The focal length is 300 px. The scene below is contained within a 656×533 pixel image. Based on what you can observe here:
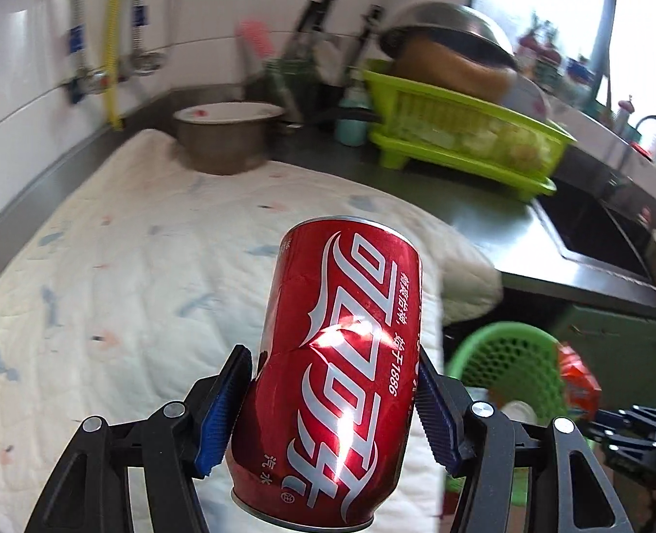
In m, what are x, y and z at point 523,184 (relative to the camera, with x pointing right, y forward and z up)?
(0.378, 0.478, 0.161)

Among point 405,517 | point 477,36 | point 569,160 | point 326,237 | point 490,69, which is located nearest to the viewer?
point 326,237

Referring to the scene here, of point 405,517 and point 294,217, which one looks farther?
point 294,217

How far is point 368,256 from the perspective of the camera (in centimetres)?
10.3

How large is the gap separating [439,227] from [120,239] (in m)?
0.442

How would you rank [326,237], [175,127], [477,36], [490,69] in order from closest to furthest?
[326,237]
[477,36]
[490,69]
[175,127]

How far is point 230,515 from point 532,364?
0.477 m

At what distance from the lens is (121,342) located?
0.238 meters

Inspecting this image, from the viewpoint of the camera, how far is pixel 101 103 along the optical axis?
1.115 feet

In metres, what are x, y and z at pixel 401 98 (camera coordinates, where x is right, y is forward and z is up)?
(0.120, 0.429, 0.278)

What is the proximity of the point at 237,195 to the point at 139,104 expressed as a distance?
31.5 centimetres

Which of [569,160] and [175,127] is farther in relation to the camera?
[569,160]

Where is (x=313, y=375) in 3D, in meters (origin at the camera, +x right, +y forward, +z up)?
(-0.004, 0.081, -0.031)

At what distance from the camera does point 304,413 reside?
2.97 inches

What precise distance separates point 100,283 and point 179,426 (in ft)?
1.054

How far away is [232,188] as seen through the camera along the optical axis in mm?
432

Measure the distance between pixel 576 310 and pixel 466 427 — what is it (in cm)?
53.6

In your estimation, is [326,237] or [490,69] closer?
[326,237]

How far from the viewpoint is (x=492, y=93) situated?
395 mm

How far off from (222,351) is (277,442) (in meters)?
0.197

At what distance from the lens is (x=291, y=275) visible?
4.11 inches

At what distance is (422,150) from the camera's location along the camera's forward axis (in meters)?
0.481

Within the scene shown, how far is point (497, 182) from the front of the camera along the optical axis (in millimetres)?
568
